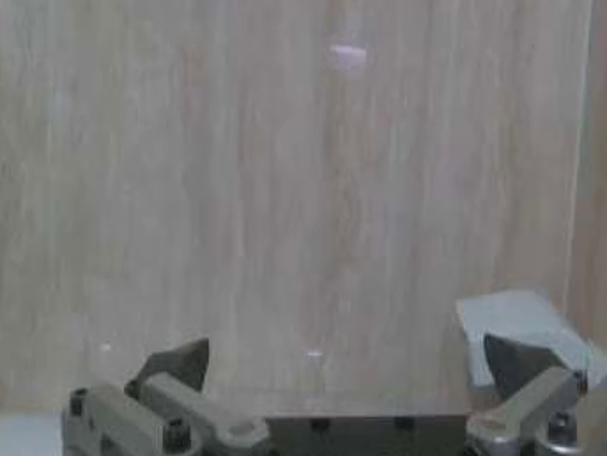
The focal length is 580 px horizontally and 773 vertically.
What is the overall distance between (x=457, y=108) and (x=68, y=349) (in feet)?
1.656

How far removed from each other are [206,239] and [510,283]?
1.184ft

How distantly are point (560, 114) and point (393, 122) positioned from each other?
0.643 ft

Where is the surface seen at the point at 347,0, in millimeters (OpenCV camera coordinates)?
(51, -195, 640)

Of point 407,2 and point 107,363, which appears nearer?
point 407,2

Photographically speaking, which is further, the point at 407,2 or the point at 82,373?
the point at 82,373

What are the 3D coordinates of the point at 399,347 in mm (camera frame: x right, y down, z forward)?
(114, 106, 683)

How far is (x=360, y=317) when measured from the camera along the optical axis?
26.78 inches

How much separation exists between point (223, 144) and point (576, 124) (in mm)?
413

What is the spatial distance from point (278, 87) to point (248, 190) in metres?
0.095

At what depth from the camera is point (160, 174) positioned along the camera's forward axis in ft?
2.191

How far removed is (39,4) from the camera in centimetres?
65.0

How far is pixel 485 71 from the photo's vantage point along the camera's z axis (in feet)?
2.119

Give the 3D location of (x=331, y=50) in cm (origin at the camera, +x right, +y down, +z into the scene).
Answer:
(3.3, -15.3, 64.6)

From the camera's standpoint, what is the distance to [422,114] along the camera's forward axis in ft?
2.139

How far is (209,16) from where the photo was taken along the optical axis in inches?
25.41

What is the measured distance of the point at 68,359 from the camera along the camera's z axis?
696mm

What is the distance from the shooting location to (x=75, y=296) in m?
0.689

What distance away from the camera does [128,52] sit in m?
0.653

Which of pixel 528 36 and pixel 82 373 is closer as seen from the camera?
pixel 528 36

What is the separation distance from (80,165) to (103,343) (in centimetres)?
16.0
